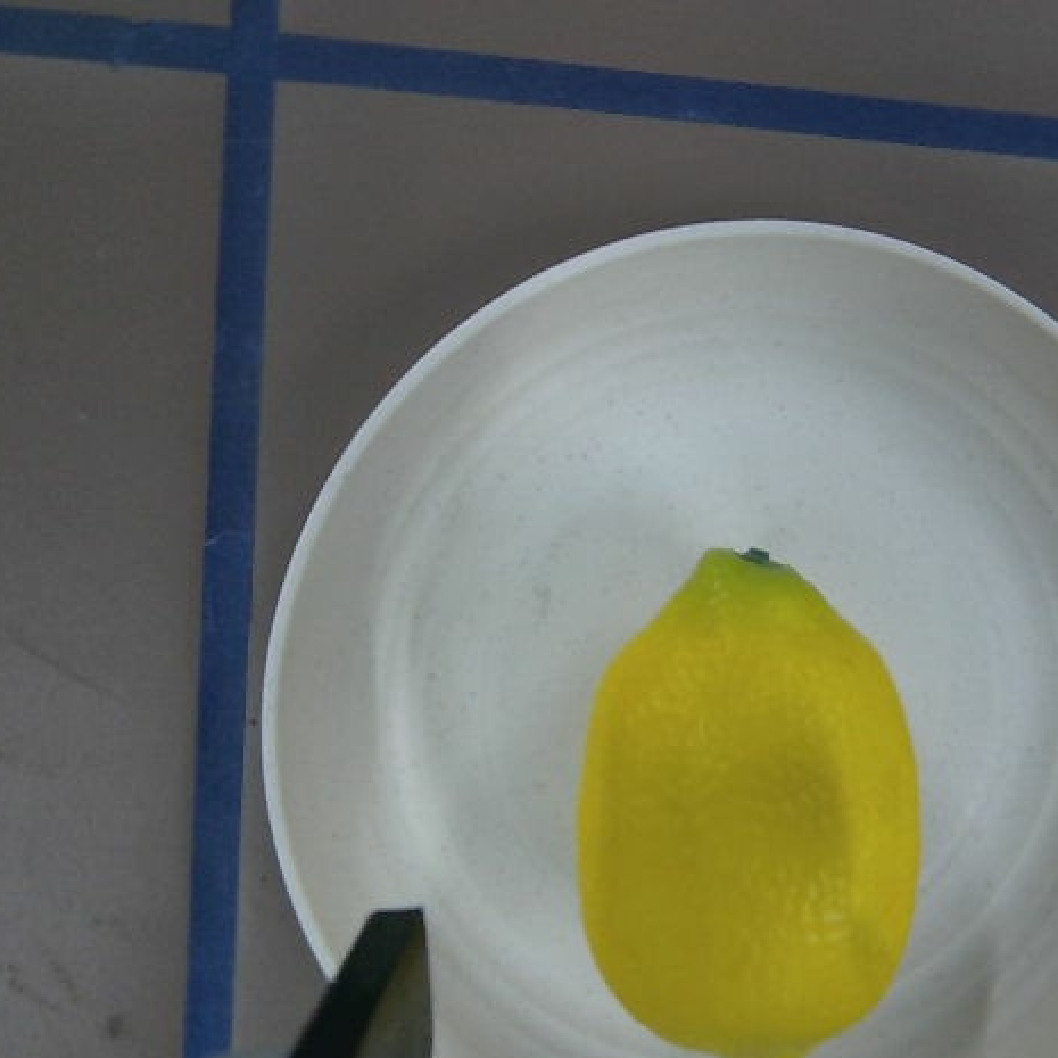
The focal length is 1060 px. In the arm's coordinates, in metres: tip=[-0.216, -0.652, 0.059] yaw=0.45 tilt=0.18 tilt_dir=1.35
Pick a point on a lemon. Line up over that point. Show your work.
Lemon: pixel (751, 820)
Spot straight below the gripper: (732, 908)
Gap right in the picture ≈ 0.004 m
Gap up in the picture ≈ 0.013 m
Picture right, in the arm's axes = (cos(yaw), sin(yaw)) = (cos(0.45), sin(0.45)) = (0.900, 0.435)
Picture up, in the arm's axes = (-sin(yaw), cos(yaw)) = (-0.435, 0.900)
Move = gap right · picture right + gap up · picture up = 0.004 · (0.900, 0.435) + 0.013 · (-0.435, 0.900) = (-0.002, 0.013) m
New position = tip + move = (-0.216, -0.652) + (-0.002, 0.013) = (-0.218, -0.639) m
Length of the move = √((-0.002)² + 0.013²) = 0.013 m
Lined up to begin with (within 0.02 m)? 0.013 < 0.02, so yes
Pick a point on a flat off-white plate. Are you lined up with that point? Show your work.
Flat off-white plate: pixel (501, 456)
Spot straight below the gripper: (732, 908)
Gap right in the picture ≈ -0.037 m
Gap up in the picture ≈ 0.079 m
Picture right, in the arm's axes = (cos(yaw), sin(yaw)) = (cos(0.45), sin(0.45)) = (0.900, 0.435)
Picture up, in the arm's axes = (-sin(yaw), cos(yaw)) = (-0.435, 0.900)
Move = gap right · picture right + gap up · picture up = -0.037 · (0.900, 0.435) + 0.079 · (-0.435, 0.900) = (-0.068, 0.055) m
New position = tip + move = (-0.216, -0.652) + (-0.068, 0.055) = (-0.284, -0.597) m
Length of the move = √((-0.068)² + 0.055²) = 0.087 m
Lined up (within 0.02 m)? 0.087 ≥ 0.02, so no
